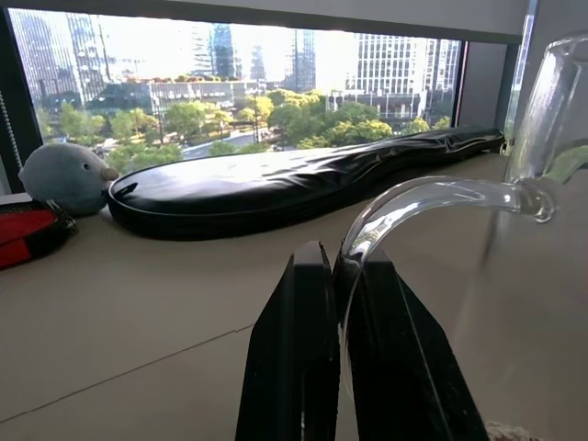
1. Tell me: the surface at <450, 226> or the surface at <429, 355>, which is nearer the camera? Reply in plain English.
Comparing how far the surface at <450, 226> and the surface at <429, 355> are from the camera, the nearer is the surface at <429, 355>.
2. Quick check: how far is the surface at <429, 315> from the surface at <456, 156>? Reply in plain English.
The straight-line distance between the surface at <429, 315> and the surface at <456, 156> is 466 millimeters.
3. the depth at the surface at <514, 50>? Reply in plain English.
The distance from the camera to the surface at <514, 50> is 1116 millimeters.
